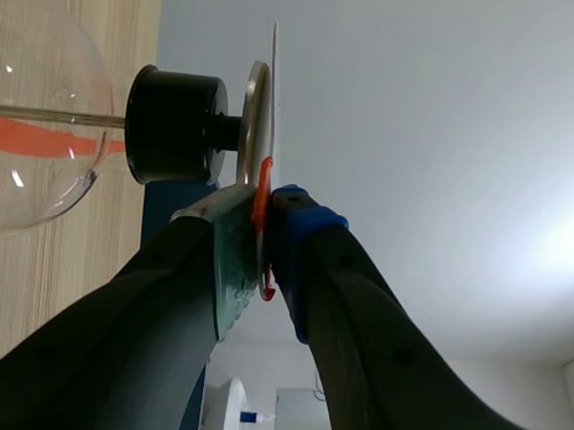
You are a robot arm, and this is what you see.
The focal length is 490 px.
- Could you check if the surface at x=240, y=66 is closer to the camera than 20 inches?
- no
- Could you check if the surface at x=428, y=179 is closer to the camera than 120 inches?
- yes
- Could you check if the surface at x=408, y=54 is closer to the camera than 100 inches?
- yes
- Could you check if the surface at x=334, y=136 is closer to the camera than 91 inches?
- yes
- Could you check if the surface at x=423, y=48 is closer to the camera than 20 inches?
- no
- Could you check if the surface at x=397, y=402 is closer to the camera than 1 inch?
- no
